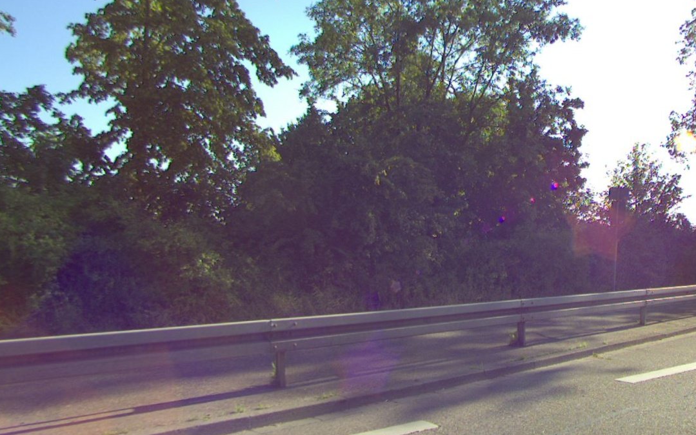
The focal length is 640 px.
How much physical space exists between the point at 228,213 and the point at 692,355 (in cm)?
941

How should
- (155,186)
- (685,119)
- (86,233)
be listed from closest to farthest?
(86,233)
(155,186)
(685,119)

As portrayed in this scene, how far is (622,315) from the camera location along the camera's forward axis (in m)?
12.1

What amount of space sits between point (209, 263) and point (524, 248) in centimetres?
791

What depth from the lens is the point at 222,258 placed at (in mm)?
10994

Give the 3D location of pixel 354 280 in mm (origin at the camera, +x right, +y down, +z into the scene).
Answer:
(153, 1175, 12447)

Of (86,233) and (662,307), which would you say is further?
(662,307)

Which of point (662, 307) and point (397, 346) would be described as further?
point (662, 307)

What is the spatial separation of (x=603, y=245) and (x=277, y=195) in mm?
10479

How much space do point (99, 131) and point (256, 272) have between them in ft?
23.7

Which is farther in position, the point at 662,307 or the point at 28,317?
the point at 662,307

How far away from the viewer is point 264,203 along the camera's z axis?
13.4 m

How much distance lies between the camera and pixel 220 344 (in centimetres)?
588

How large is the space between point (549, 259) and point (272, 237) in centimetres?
726

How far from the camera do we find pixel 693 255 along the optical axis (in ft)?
70.1

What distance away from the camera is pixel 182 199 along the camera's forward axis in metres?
14.1

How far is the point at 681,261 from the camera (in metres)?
20.9

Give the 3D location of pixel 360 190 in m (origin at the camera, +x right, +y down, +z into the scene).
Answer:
(0.32, -0.54, 13.89)

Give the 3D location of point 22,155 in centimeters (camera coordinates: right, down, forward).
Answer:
(-551, -99, 1201)

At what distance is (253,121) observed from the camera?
18.4m

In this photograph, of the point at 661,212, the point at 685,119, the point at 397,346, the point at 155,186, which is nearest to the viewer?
the point at 397,346

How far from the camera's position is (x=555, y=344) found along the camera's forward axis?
8829mm

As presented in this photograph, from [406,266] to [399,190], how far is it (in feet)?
4.78
